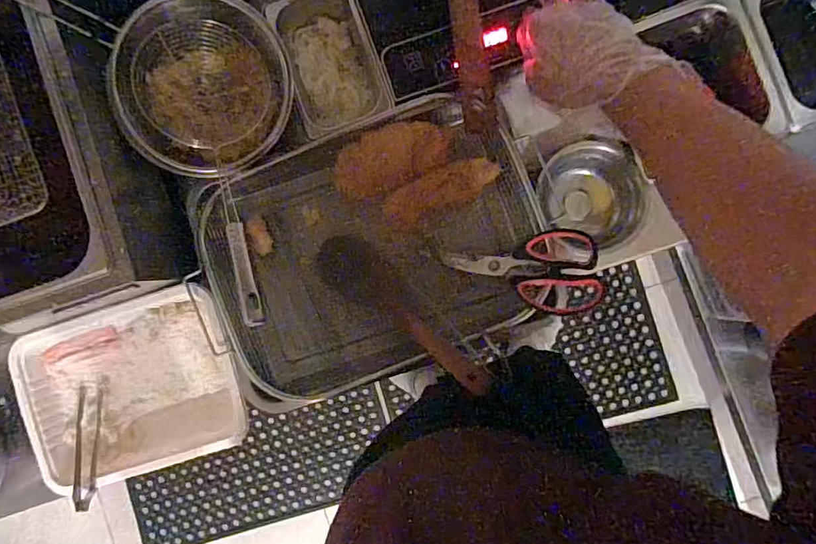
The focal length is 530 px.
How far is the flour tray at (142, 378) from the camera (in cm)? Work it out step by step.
Edge pixels: (24, 425), (231, 357)
Actual span ≈ 26.5 cm
Span in the image = √((231 − 24)² + (425 − 357)²) = 218 px
Distance from the camera = focal length × actual span ÷ span in the image = 530 × 26.5 ÷ 218 = 64.4 cm
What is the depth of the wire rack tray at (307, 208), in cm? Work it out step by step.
Edge pixels: (219, 310), (530, 183)
Actual span ≈ 40.0 cm
Span in the image = √((530 − 219)² + (310 − 183)²) = 336 px
Distance from the camera = focal length × actual span ÷ span in the image = 530 × 40.0 ÷ 336 = 63.1 cm
